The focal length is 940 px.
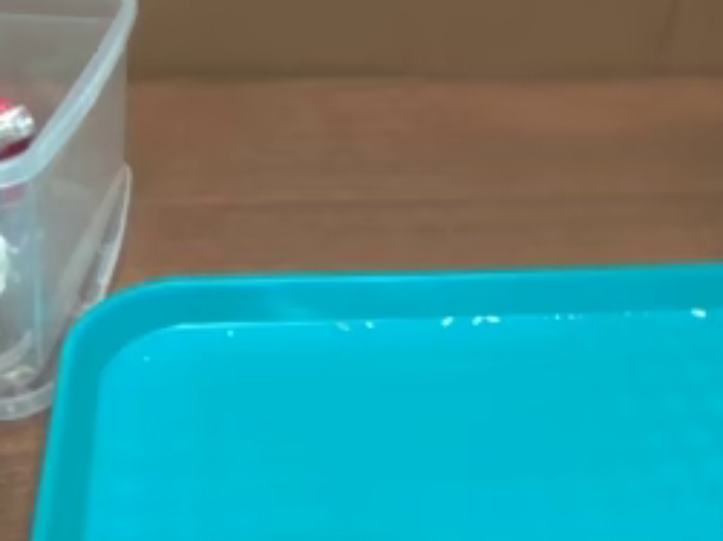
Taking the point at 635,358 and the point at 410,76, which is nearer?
the point at 635,358

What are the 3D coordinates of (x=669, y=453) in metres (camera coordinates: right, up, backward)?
(0.110, -0.065, -0.350)

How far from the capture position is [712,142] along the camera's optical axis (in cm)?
56.9

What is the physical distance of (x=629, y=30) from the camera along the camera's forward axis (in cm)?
62.9

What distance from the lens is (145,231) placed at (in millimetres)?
441

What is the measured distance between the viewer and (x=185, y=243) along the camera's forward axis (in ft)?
1.430

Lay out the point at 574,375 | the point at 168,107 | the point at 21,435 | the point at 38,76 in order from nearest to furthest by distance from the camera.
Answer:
the point at 21,435 → the point at 574,375 → the point at 38,76 → the point at 168,107

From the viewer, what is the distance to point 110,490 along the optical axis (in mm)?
310

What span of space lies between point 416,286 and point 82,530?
17.1cm

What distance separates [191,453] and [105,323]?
68 mm

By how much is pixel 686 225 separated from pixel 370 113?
193mm

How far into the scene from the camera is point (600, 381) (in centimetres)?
37.8

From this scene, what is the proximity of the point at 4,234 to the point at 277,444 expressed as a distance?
0.393 feet

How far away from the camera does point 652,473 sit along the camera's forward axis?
0.342 m

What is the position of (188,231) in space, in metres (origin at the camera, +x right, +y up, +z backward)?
(-0.083, 0.019, -0.443)

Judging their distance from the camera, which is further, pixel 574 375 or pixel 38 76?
pixel 38 76

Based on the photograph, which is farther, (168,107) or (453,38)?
(453,38)

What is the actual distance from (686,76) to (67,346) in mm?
482

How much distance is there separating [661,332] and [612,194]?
12.1 cm

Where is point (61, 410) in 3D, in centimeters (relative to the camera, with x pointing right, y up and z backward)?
(-10.3, -4.7, -31.6)

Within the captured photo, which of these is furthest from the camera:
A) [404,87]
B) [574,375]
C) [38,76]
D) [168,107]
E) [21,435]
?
[404,87]

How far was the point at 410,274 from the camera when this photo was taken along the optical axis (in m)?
0.403

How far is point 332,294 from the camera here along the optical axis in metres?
0.394
